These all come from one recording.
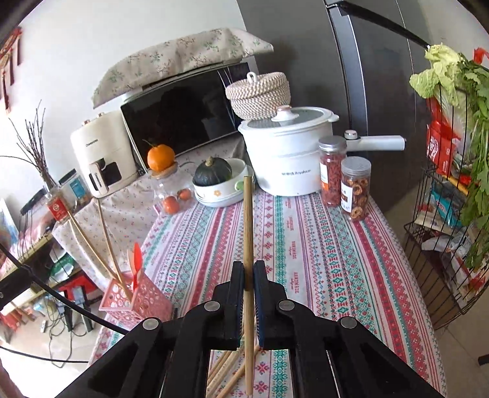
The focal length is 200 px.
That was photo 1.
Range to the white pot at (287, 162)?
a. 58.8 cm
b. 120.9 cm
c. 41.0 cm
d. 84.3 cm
c
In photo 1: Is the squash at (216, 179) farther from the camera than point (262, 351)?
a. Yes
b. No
a
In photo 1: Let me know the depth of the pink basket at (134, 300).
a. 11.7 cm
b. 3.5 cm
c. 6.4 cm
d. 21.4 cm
d
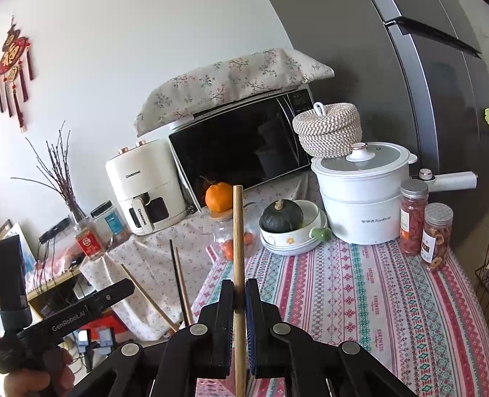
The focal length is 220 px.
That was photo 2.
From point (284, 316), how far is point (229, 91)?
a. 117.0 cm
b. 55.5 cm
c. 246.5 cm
b
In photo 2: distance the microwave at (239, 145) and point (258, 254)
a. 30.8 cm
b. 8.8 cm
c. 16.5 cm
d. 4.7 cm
a
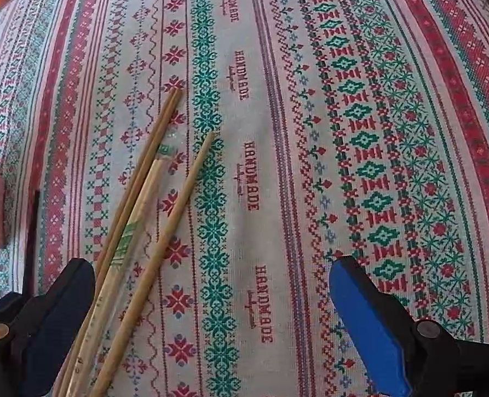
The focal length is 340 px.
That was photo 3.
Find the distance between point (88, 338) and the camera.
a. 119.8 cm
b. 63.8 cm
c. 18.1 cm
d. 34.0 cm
c
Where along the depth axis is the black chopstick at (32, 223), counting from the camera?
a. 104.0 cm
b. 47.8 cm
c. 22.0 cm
c
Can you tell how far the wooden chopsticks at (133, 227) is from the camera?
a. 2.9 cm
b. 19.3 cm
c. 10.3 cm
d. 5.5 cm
b
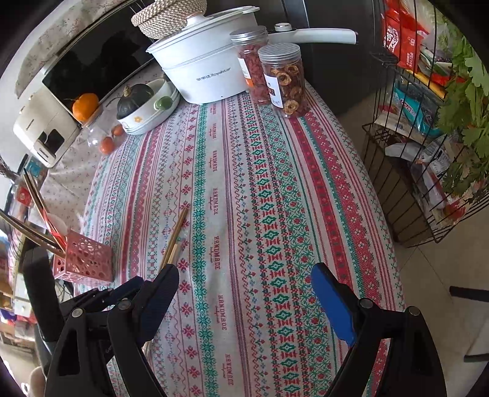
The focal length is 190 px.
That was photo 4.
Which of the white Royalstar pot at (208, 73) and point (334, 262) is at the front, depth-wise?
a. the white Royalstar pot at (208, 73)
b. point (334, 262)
b
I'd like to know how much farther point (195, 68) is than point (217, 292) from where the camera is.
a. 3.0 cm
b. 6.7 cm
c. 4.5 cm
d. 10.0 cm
c
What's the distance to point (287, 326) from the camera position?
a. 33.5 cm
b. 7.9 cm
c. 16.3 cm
c
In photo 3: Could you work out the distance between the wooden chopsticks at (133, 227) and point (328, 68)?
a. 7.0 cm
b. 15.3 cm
b
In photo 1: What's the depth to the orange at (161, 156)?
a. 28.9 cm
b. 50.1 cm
b
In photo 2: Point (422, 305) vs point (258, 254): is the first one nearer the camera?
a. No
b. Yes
b
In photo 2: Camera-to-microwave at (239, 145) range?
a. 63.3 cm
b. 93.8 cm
a
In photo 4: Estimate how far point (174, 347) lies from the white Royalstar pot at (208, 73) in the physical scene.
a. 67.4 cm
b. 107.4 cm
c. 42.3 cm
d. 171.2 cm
c
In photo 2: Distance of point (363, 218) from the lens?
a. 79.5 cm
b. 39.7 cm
b
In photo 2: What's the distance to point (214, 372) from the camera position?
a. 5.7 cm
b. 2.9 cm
a
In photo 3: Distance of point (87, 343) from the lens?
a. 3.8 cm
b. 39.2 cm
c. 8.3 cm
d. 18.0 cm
d
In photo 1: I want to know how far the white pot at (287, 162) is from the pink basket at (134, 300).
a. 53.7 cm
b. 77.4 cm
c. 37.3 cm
c
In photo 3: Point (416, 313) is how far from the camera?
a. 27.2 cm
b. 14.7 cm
b
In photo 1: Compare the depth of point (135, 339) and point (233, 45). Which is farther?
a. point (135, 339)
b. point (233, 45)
b
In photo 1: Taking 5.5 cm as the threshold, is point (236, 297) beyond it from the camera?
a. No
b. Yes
b
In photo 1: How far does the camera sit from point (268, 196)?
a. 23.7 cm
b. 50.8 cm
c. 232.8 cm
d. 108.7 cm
b
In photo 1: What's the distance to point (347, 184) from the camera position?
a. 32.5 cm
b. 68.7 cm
a
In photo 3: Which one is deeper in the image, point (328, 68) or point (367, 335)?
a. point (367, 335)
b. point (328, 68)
b
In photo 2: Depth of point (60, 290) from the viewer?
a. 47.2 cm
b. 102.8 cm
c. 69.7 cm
c
